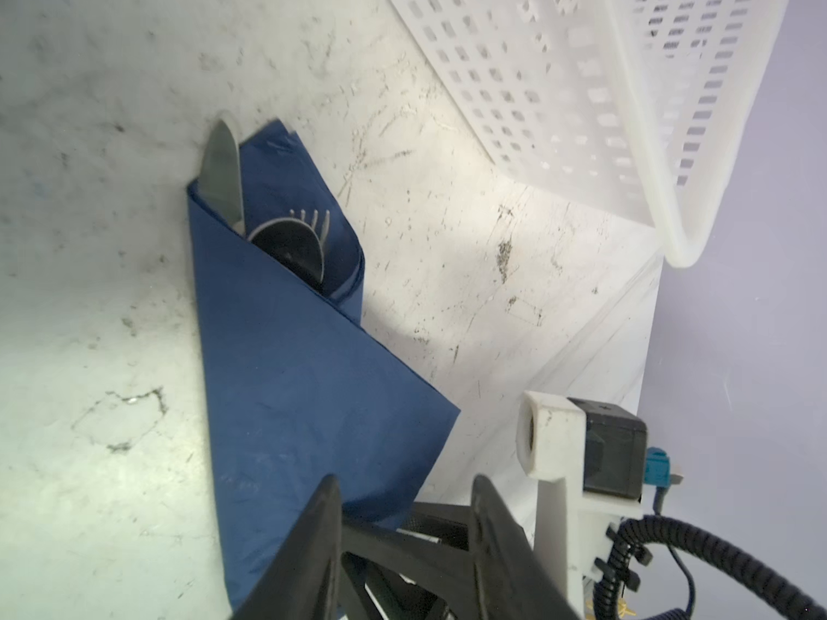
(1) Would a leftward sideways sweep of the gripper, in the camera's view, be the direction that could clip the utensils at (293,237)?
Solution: yes
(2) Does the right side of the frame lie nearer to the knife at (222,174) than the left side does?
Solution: no
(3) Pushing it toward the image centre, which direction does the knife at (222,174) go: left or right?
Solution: right
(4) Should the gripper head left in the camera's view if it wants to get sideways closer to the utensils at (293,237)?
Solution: yes
